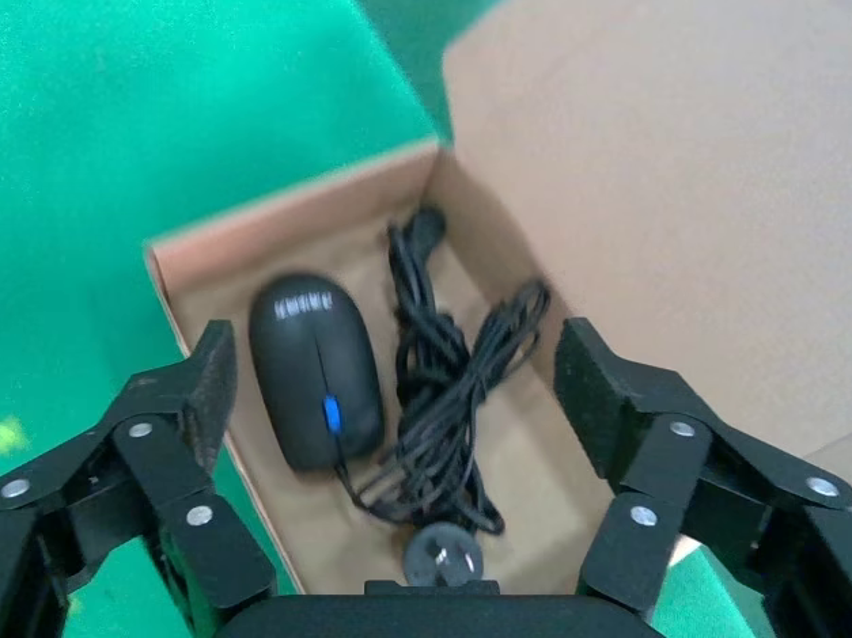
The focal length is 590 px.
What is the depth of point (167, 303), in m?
0.308
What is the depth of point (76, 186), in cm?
35.7
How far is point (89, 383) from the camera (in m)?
0.308
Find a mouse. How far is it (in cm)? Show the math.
Pixel: (317, 368)
Opposite edges: (259, 387), (373, 355)
Span in the image = sqrt((373 - 259)^2 + (387 - 355)^2) = 118 px
True span ≈ 6.2 cm
Distance = focal length * true span / span in the image = 590 * 6.2 / 118 = 31.0 cm
